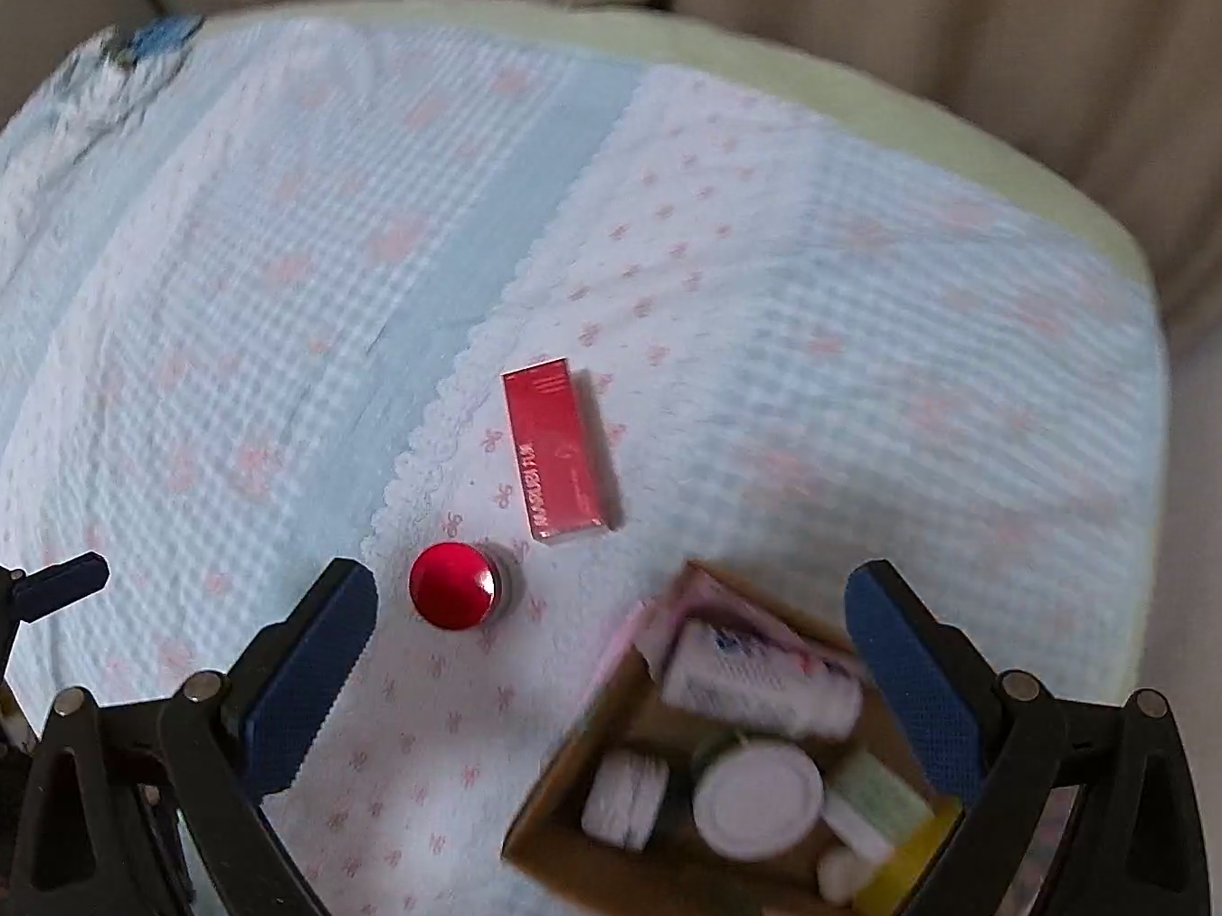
Moving a pointer rightward across the image, is the white lid at (x=759, y=800) reached after the red lid at (x=452, y=580)? yes
If this image were mirrored left-to-right, would the red lid at (x=452, y=580) then be to the right or left of the white lid at (x=759, y=800)? right
To retreat from the cloth at (x=261, y=294), should a gripper at the image's centre head right or left in the picture? right
